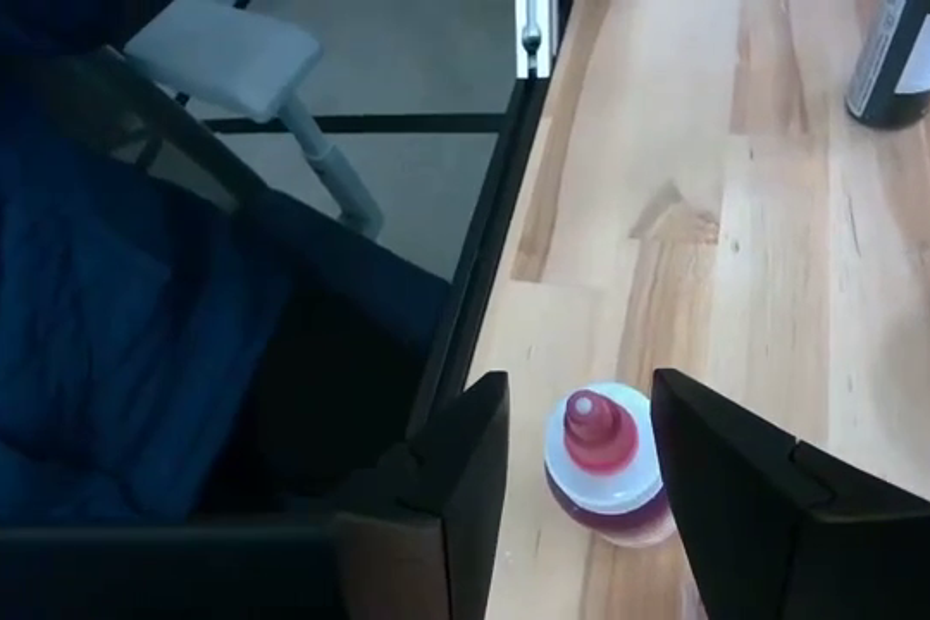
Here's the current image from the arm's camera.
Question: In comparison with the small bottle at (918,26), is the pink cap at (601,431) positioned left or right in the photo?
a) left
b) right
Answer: a

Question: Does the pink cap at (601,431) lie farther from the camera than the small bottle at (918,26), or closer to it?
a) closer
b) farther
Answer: a

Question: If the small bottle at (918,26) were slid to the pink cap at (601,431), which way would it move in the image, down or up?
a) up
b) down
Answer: b

